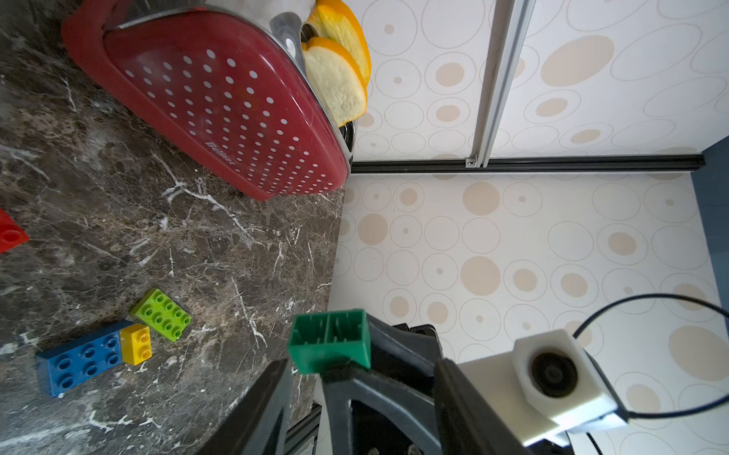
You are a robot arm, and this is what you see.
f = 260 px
> What is the distance between the camera and the red dotted toaster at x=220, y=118 in mm? A rough figure will do. Use a full sentence.
From where the picture was taken, the red dotted toaster is about 258 millimetres away.
> Is the red dotted toaster to the gripper's left or to its right? Use a full sentence.
The lateral correction needed for the red dotted toaster is to the left.
